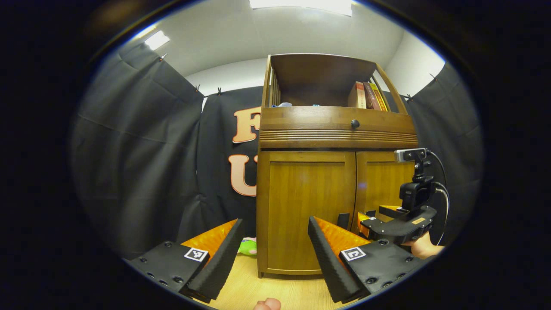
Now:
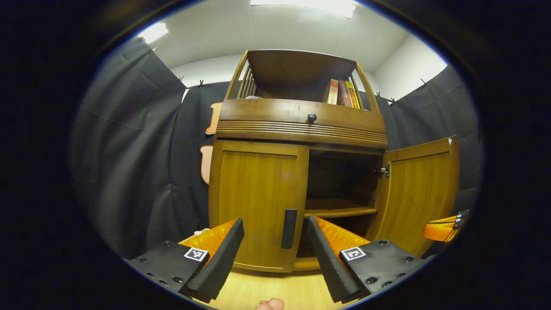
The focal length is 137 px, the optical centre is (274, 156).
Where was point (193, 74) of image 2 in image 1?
[208, 82]
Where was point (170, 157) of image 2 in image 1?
[196, 168]
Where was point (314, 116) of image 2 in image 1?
[356, 122]
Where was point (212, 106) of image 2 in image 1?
[236, 114]
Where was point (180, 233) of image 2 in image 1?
hidden
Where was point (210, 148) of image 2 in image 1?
[240, 157]
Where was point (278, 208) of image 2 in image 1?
[329, 214]
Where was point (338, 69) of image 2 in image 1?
[360, 71]
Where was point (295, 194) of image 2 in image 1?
[346, 199]
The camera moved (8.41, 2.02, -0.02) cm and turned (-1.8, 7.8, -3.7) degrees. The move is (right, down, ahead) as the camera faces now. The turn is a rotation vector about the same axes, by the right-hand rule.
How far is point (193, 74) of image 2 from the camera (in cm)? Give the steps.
Same point in image 1: (208, 82)
Lens distortion: too large to triangulate
Depth ≈ 133.7 cm
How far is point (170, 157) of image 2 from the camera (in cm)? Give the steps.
Same point in image 1: (196, 168)
Lens distortion: too large to triangulate
Depth ≈ 79.3 cm
